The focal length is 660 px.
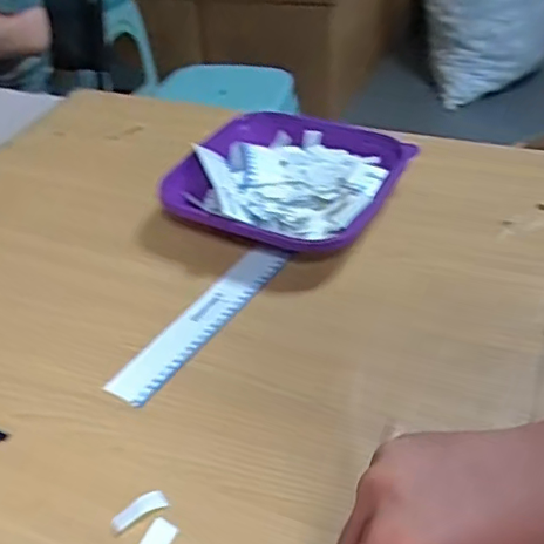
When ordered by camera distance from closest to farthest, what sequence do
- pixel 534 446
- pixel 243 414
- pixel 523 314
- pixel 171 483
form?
pixel 534 446
pixel 171 483
pixel 243 414
pixel 523 314

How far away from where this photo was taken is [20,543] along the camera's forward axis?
361 mm

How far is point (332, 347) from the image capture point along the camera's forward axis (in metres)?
0.48

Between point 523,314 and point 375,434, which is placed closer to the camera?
point 375,434

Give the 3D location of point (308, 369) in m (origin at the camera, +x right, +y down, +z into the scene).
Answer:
(0.025, 0.070, 0.469)

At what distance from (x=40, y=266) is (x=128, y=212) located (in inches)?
3.93

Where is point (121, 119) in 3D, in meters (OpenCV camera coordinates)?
(-0.176, -0.176, 0.770)

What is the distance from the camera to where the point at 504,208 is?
605 mm

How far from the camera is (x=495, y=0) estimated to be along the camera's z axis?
2214 mm

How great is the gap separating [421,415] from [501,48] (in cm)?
213.5

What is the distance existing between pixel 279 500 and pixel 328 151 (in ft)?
1.18

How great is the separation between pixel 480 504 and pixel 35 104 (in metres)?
0.78

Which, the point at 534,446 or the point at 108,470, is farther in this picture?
the point at 108,470

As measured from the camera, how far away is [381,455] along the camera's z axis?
0.28 metres

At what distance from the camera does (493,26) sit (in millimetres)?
2249

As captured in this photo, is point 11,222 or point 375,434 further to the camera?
point 11,222

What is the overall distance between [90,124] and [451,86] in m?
1.84

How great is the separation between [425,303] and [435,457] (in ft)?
0.82

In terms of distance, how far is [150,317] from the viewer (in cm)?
51.3

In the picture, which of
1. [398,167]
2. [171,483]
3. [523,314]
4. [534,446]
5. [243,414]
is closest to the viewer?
[534,446]

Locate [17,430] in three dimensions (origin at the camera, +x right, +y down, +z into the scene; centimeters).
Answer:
(-17.1, 10.7, 42.3)

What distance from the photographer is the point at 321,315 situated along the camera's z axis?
19.89 inches

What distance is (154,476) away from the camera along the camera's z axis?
396 mm
